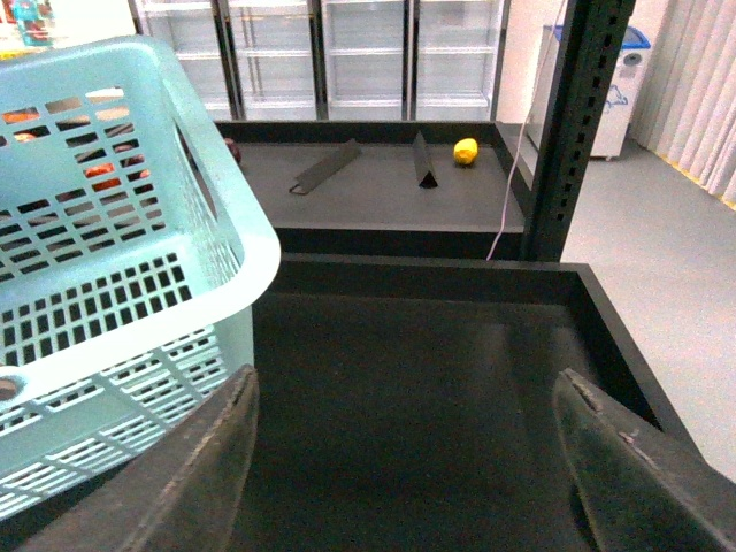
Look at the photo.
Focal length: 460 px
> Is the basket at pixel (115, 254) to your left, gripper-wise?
yes
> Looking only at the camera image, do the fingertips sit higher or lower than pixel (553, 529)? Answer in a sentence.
In the camera image, the fingertips appear higher than pixel (553, 529).
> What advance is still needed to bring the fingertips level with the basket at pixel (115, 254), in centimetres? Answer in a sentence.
The gripper's remaining advance to be level with the basket at pixel (115, 254) is 31.6 centimetres.
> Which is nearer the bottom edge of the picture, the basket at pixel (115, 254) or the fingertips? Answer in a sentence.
The fingertips are nearer the bottom of the picture than the basket at pixel (115, 254).
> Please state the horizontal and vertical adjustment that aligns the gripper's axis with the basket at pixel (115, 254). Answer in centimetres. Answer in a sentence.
Aligning the claw with the basket at pixel (115, 254) in the gripper frame takes 25.3 centimetres to the left and 12.8 centimetres down.
